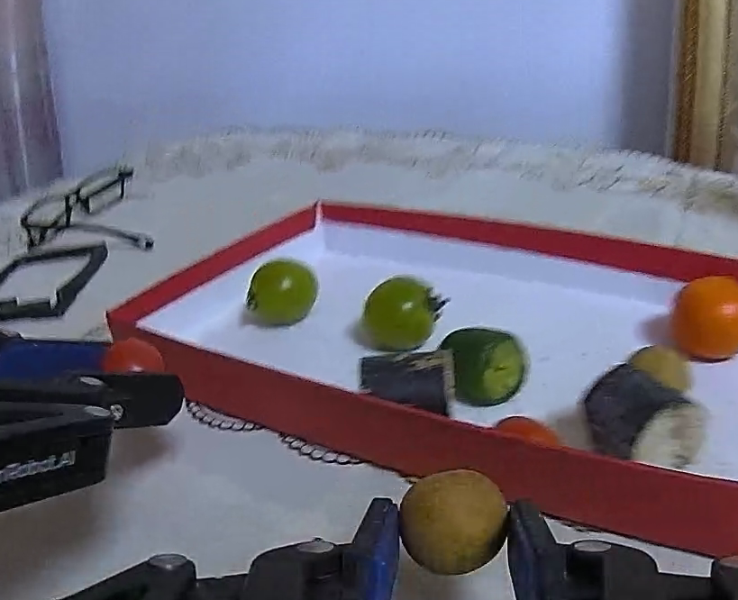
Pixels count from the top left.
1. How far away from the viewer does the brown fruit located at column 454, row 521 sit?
About 0.123 m.
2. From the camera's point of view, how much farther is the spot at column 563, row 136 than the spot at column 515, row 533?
Roughly 0.903 m.
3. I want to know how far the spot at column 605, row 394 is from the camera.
Close to 0.225 m.
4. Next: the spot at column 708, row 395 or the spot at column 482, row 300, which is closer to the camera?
The spot at column 708, row 395.
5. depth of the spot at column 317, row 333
Close to 0.344 m.
